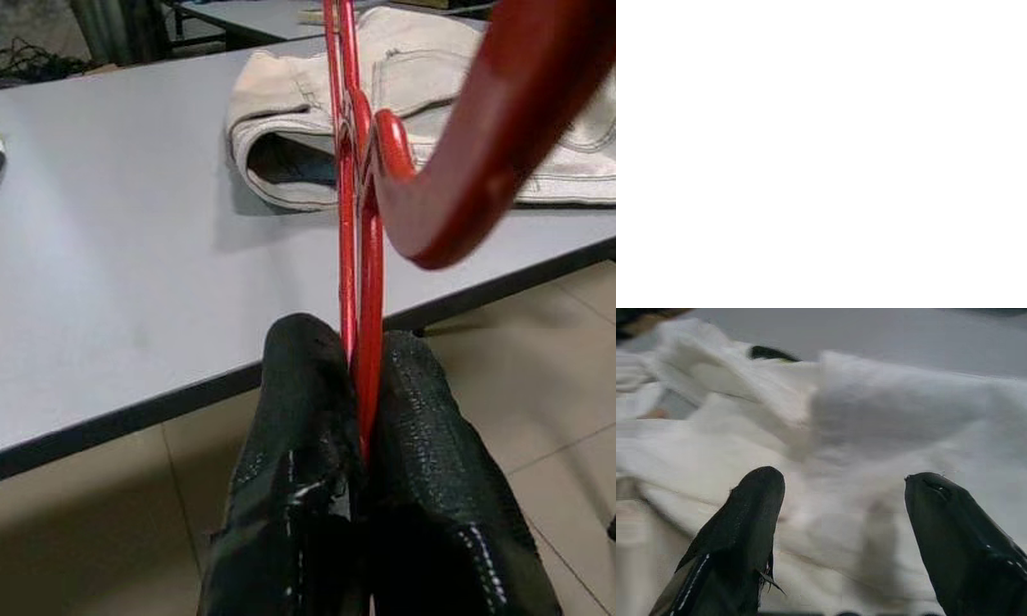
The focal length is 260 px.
- further back: the white cloth at column 872, row 436 or pixel column 770, row 433: pixel column 770, row 433
- further back: pixel column 667, row 397 or pixel column 931, row 411: pixel column 667, row 397
- further back: pixel column 869, row 523 or pixel column 725, row 541: pixel column 869, row 523
